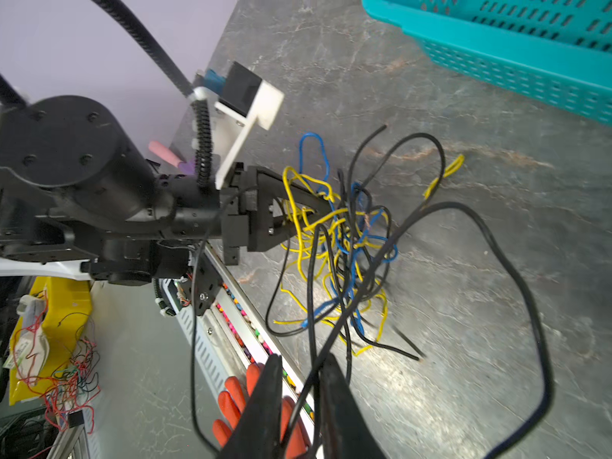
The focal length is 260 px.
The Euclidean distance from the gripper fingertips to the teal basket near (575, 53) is 19.8 centimetres.
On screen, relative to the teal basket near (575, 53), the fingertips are lower.
